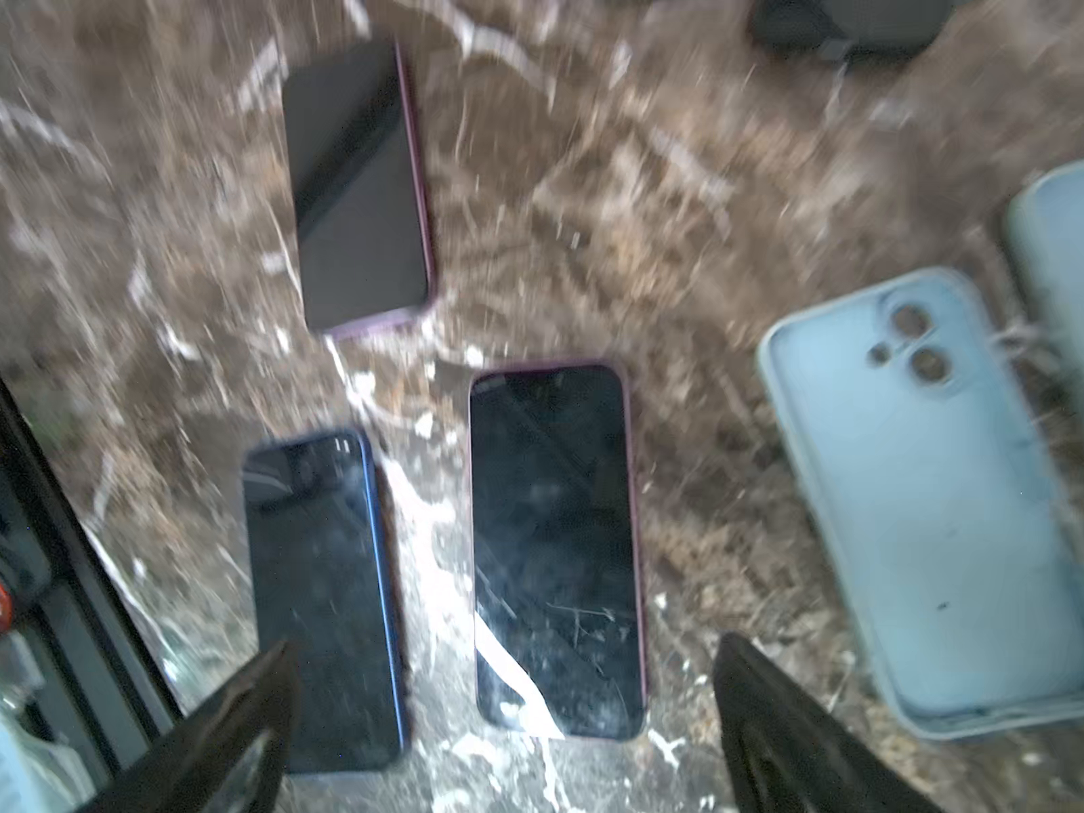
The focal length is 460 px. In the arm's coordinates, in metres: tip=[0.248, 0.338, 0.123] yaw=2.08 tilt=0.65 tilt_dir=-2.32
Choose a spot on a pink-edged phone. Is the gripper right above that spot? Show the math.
Pink-edged phone: at (557, 549)
Spot straight below the gripper: (557, 566)
Offset right in the image ≈ 0.000 m
Offset up in the image ≈ 0.007 m
Image right, in the arm's axes = (cos(yaw), sin(yaw)) = (cos(2.08), sin(2.08)) = (-0.487, 0.873)
Image up, in the arm's axes = (-sin(yaw), cos(yaw)) = (-0.873, -0.487)
Move = offset right × image right + offset up × image up = 0.000 × (-0.487, 0.873) + 0.007 × (-0.873, -0.487) = (-0.006, -0.003) m
New position = tip + move = (0.248, 0.338) + (-0.006, -0.003) = (0.242, 0.335) m
Length of the move = √((-0.006)² + (-0.003)²) = 0.007 m
Lined up (within 0.02 m)? 0.007 < 0.02, so yes
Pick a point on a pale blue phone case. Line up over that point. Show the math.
Pale blue phone case: at (933, 507)
Spot straight below the gripper: (557, 566)
Offset right in the image ≈ 0.144 m
Offset up in the image ≈ 0.024 m
Image right, in the arm's axes = (cos(yaw), sin(yaw)) = (cos(2.08), sin(2.08)) = (-0.487, 0.873)
Image up, in the arm's axes = (-sin(yaw), cos(yaw)) = (-0.873, -0.487)
Move = offset right × image right + offset up × image up = 0.144 × (-0.487, 0.873) + 0.024 × (-0.873, -0.487) = (-0.091, 0.114) m
New position = tip + move = (0.248, 0.338) + (-0.091, 0.114) = (0.157, 0.452) m
Length of the move = √((-0.091)² + 0.114²) = 0.146 m
Lined up already (within 0.02 m)? 0.146 ≥ 0.02, so no
